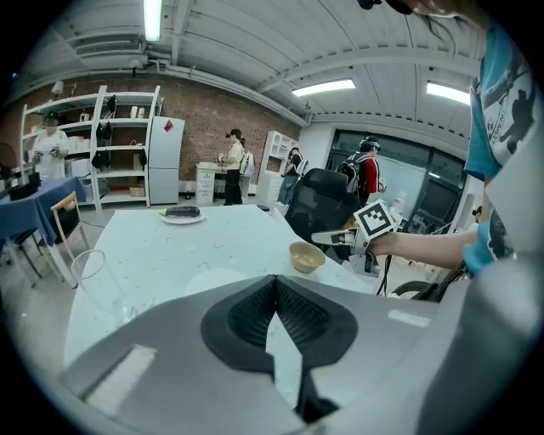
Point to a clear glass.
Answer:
[99,284]

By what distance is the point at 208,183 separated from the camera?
2357 mm

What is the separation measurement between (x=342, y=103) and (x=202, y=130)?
3.229 meters

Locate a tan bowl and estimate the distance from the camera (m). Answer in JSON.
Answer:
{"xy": [305, 255], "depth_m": 0.404}

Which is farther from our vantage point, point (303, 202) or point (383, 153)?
point (383, 153)

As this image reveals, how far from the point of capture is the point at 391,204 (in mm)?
2556

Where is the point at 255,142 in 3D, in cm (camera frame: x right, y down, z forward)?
(-49.4, -190.1, 311.6)

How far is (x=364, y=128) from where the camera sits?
8.220ft

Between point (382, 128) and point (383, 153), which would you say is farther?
point (383, 153)

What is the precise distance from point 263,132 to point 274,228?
3434 mm

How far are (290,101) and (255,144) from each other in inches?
62.07

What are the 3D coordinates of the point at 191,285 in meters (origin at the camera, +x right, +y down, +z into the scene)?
(-0.176, 0.154, 0.224)

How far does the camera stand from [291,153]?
3.173 meters

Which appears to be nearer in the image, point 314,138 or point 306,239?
point 306,239

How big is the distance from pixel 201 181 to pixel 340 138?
3.899m

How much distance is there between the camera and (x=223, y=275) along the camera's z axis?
27.6cm

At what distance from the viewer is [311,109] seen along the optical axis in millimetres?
2978

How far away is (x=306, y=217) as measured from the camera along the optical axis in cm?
95.8

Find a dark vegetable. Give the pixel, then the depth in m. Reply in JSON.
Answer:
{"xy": [181, 213], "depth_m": 0.443}

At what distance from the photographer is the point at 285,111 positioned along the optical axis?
2747 millimetres

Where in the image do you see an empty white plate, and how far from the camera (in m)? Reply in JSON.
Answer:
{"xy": [212, 279], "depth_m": 0.259}
